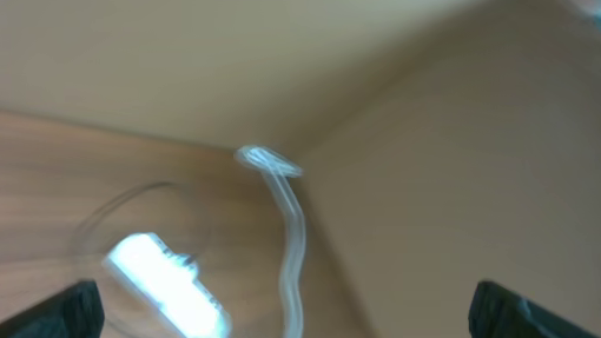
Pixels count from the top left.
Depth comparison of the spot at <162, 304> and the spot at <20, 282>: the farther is the spot at <162, 304>.
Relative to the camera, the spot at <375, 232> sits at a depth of 101.1 centimetres.
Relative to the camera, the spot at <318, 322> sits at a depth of 83.2 centimetres.
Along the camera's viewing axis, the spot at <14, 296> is 42.8 centimetres out.
